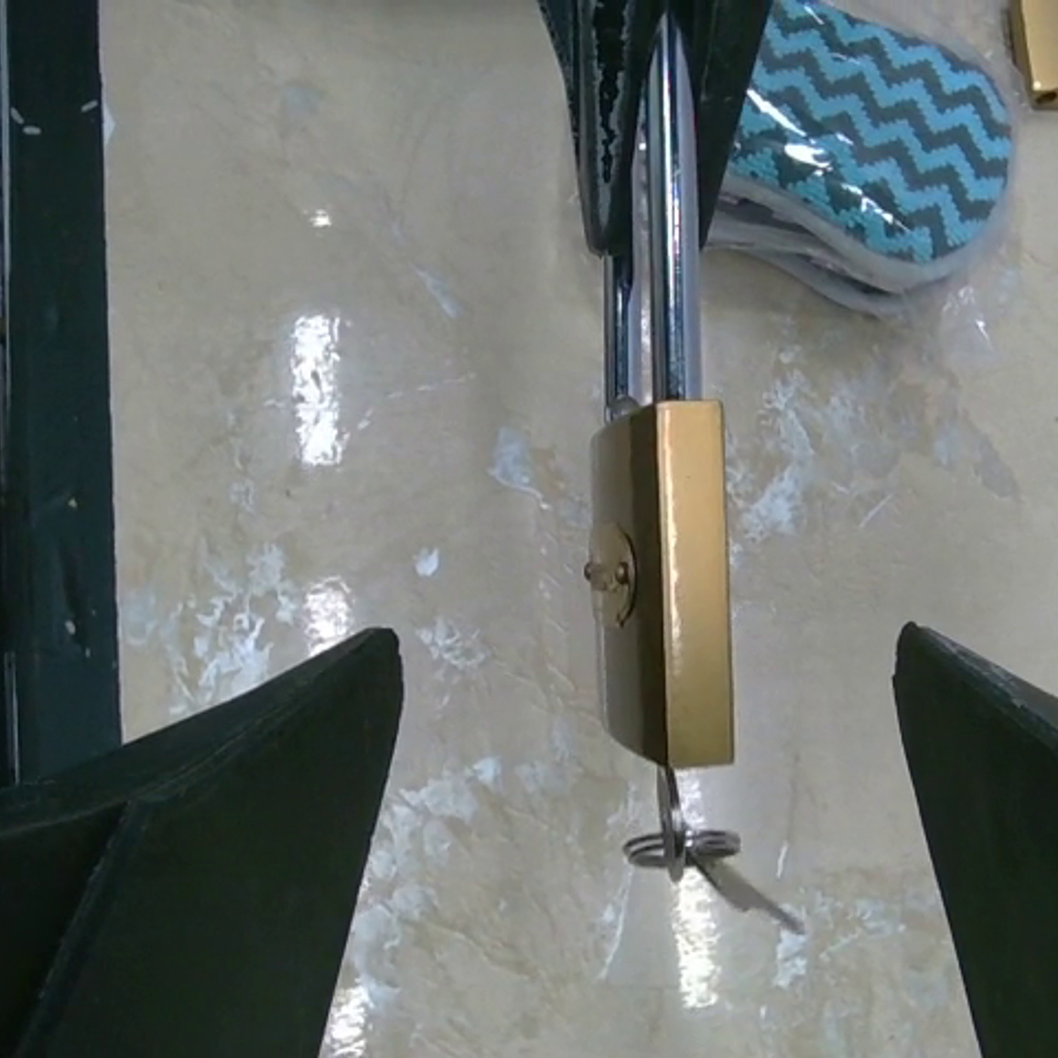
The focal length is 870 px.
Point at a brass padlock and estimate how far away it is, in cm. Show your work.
Position in the image: (660, 552)
Edges: (651, 407), (663, 766)
Size in pixels = √((663 - 651)² + (766 - 407)²) = 359 px
Actual size ≈ 4.3 cm
Distance from the camera = focal length × actual size / size in pixels = 870 × 4.3 / 359 = 10.4 cm
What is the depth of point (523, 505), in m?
0.32
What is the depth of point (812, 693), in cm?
32.4
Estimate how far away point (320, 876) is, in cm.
11.3
